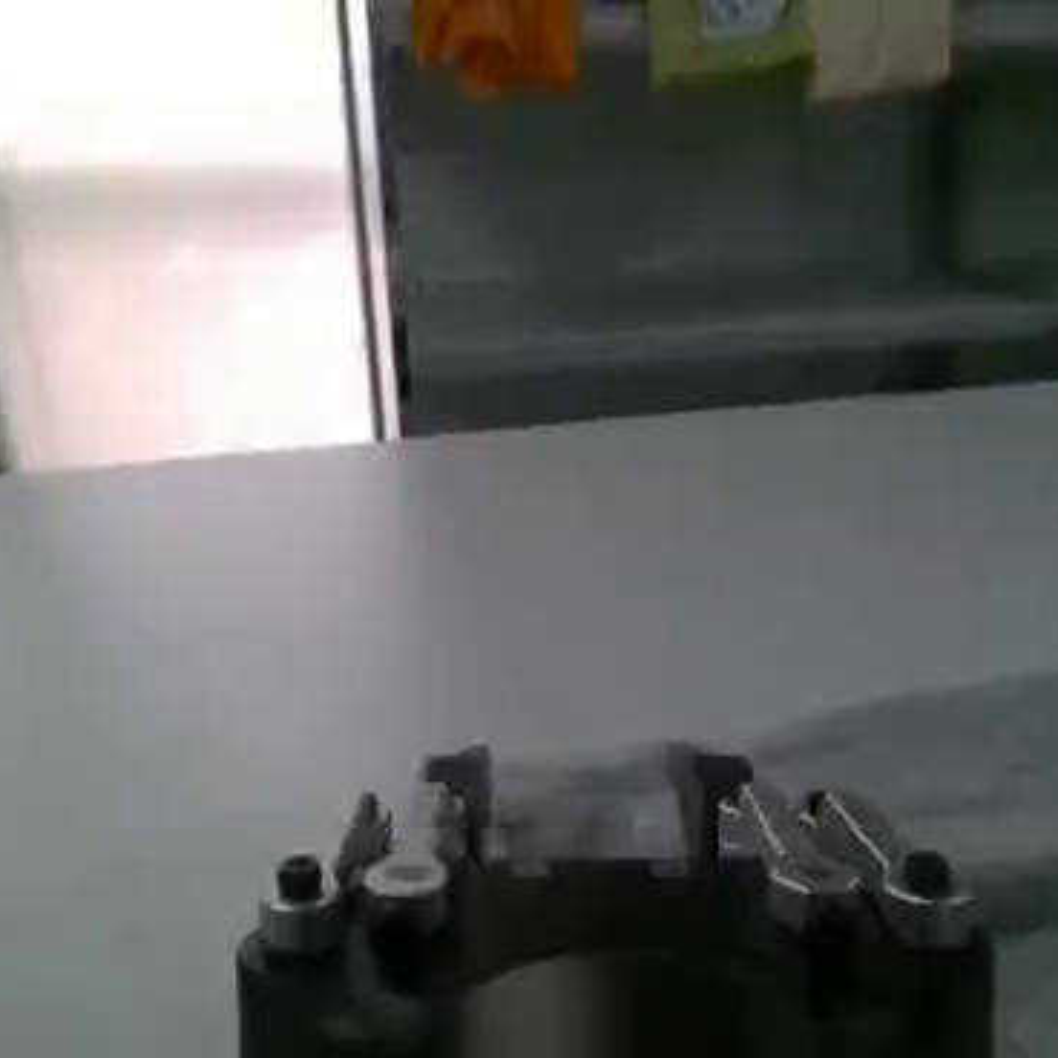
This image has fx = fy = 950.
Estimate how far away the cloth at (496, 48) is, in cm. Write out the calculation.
Physical span: about 17.8 cm
Edge pixels: (415, 48), (579, 48)
Span in the image = 579 - 415 = 164 px
Distance from the camera = focal length * physical span / span in the image = 950 * 17.8 / 164 = 103.1 cm
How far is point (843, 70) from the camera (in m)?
1.100
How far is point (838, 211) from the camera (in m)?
1.559
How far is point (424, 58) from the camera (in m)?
1.016
